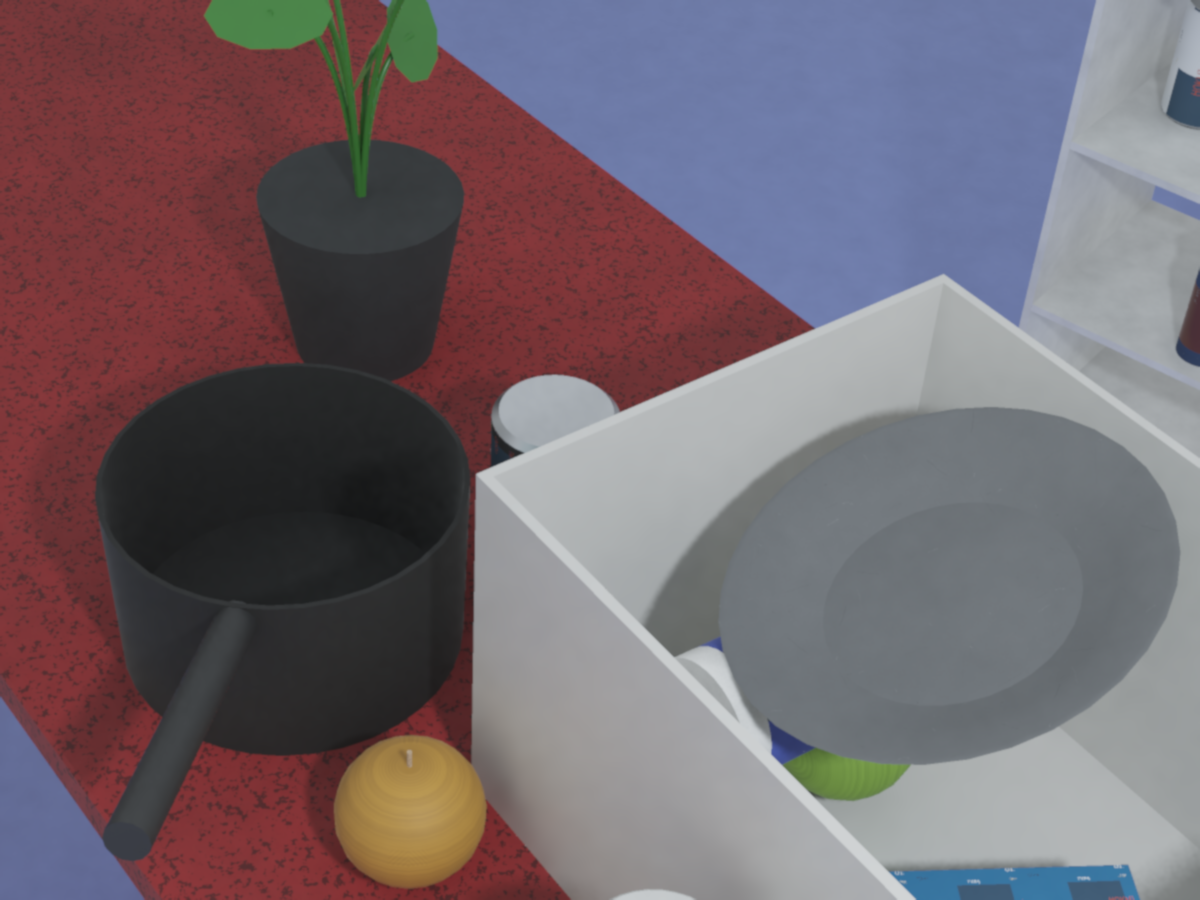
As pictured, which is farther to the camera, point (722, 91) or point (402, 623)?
point (722, 91)

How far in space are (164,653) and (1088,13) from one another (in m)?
2.97

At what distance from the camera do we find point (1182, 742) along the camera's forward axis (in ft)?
3.41

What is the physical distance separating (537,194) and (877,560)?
0.62m

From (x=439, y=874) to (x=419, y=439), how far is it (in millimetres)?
270

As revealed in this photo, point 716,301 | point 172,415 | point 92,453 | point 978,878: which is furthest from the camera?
point 716,301

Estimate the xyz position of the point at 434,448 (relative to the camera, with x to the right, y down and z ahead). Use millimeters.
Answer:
(-94, -1, 1138)

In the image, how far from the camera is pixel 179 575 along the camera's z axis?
117.1 centimetres

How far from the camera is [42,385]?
130.3cm

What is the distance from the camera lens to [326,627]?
3.335 feet

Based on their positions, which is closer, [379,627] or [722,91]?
[379,627]

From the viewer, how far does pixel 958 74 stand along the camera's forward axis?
11.324 ft

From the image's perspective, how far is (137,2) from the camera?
5.560 ft

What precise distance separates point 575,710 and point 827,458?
0.19 m

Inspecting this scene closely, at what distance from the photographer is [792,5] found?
3610 millimetres

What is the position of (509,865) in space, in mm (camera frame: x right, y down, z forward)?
(-47, 214, 1030)

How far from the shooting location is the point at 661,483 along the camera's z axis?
1.01 m
